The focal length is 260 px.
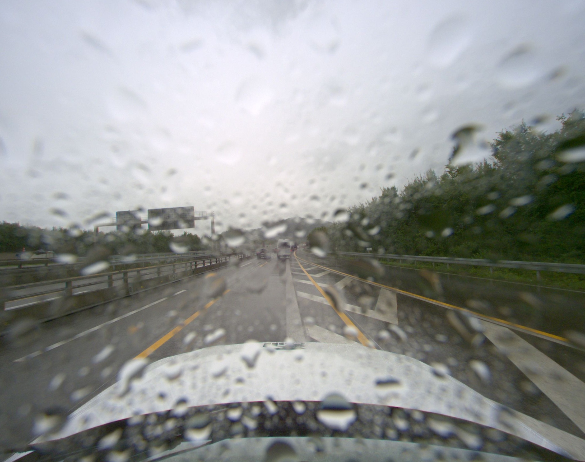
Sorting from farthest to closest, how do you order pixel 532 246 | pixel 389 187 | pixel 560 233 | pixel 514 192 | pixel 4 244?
pixel 4 244
pixel 389 187
pixel 514 192
pixel 532 246
pixel 560 233

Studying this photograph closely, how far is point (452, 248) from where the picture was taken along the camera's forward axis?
18969 millimetres

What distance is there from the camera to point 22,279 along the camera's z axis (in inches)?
467

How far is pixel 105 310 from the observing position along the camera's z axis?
23.9ft

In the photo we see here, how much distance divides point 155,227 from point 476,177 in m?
50.3

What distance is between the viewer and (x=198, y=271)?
14988mm

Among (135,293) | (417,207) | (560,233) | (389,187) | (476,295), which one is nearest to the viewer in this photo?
(135,293)

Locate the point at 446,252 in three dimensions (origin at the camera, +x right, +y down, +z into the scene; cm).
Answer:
(1181, 166, 2025)

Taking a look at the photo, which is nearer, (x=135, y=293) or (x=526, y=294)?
(x=135, y=293)

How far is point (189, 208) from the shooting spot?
4959cm

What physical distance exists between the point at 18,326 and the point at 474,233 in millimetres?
22029

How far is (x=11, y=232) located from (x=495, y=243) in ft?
188

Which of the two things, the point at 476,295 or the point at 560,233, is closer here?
the point at 560,233

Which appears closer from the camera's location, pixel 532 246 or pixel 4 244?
pixel 532 246

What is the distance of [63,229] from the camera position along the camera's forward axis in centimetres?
4364

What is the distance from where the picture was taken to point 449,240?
19803 millimetres

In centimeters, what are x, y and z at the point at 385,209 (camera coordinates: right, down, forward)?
(1013, -230, 2875)

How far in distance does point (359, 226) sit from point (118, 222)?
45.5m

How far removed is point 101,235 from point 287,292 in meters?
68.4

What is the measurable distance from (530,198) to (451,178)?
21.5ft

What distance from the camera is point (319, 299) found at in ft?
24.3

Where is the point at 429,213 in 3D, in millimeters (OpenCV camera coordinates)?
(11567, -1409, 22546)

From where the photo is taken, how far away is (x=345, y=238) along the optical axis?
148 feet
